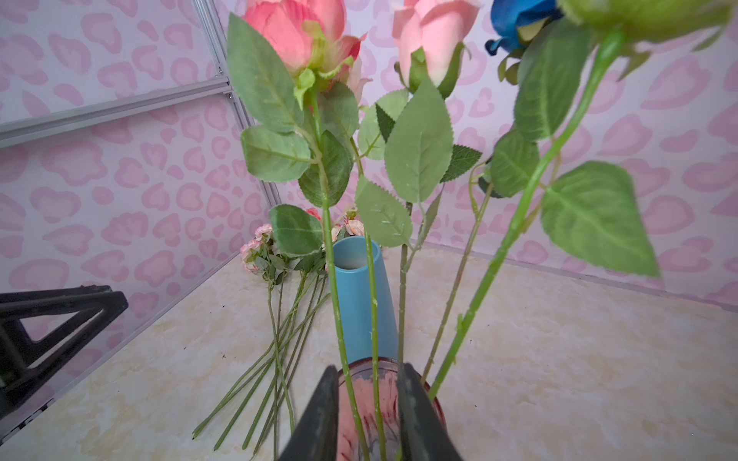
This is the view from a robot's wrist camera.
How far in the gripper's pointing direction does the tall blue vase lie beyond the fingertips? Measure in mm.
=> 252mm
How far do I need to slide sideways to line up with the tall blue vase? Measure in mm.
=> left 20mm
